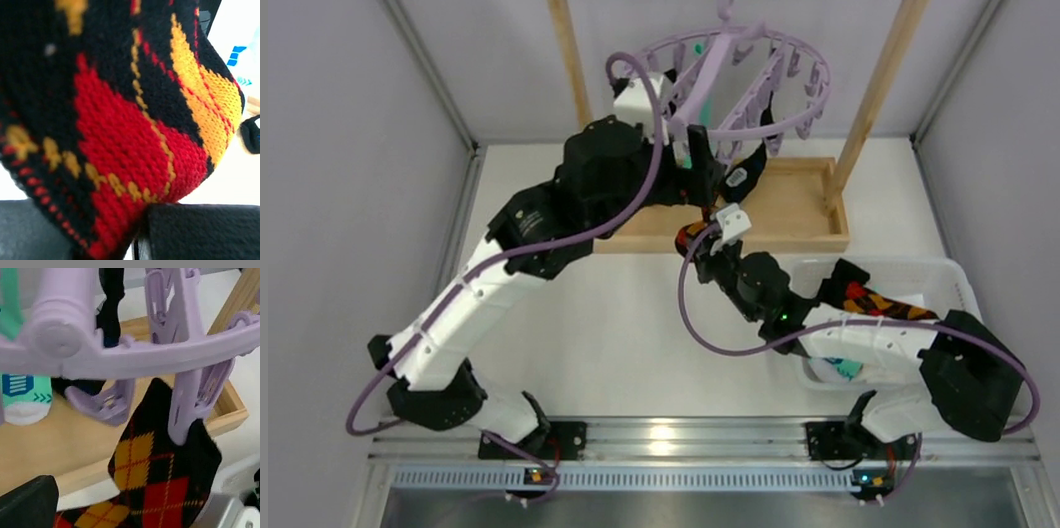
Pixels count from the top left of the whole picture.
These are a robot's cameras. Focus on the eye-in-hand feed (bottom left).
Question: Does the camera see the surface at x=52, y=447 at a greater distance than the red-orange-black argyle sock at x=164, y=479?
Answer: yes

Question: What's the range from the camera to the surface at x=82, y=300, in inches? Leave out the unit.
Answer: 6.3

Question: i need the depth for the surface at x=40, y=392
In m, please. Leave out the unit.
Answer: 0.600

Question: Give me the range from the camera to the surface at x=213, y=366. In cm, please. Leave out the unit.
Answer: 19.8

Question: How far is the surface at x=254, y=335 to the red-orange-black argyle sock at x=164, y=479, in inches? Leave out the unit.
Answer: 4.1

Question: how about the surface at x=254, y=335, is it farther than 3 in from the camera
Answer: yes

